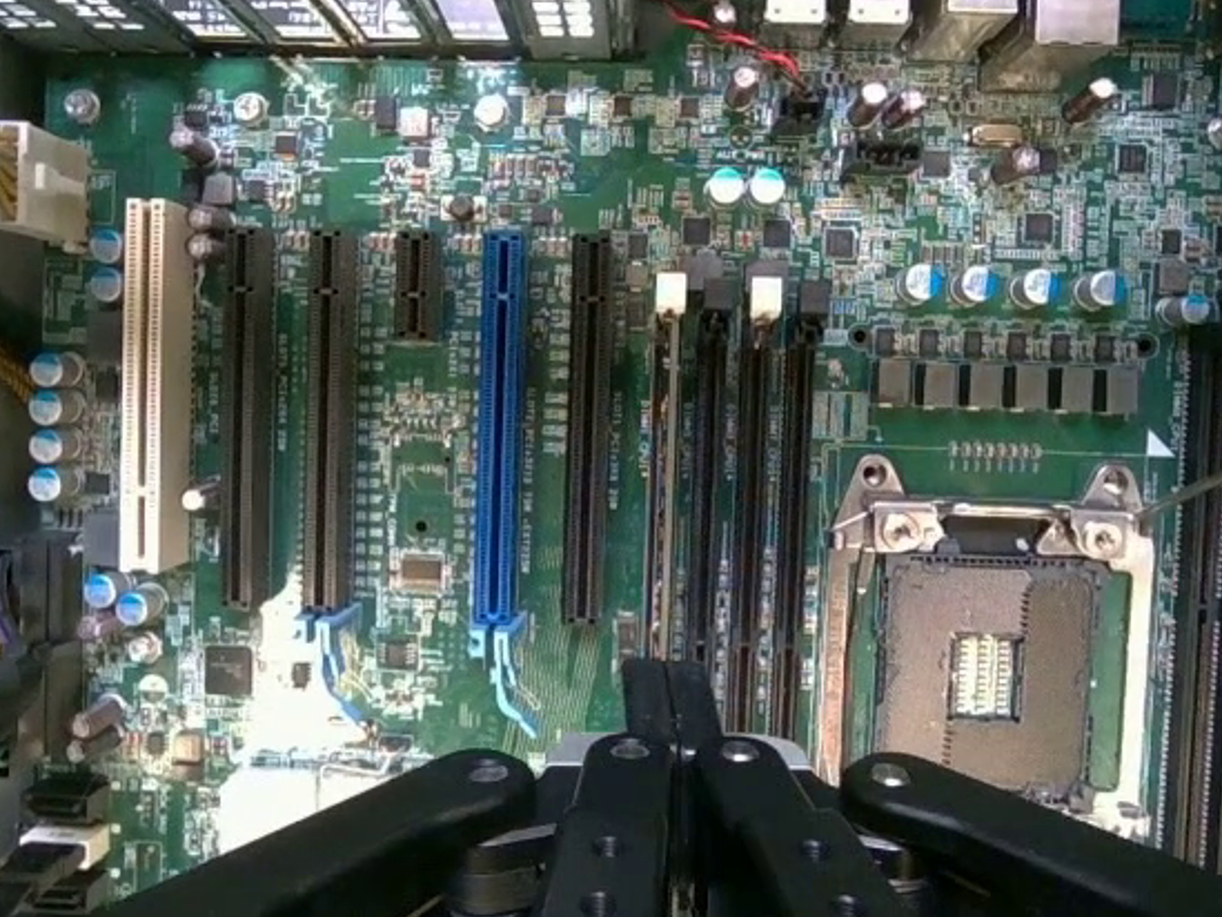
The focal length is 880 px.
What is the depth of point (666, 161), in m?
0.206
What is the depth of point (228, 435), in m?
0.203
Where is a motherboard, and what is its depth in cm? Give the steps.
Pixel: (506, 379)
Endpoints: (43, 478), (1186, 436)
Size in pixels = √((1186 − 43)² + (478 − 436)²) = 1144 px
Physical size ≈ 26.9 cm
Depth = focal length × physical size / size in pixels = 880 × 26.9 / 1144 = 20.7 cm
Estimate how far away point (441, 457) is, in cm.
21.1
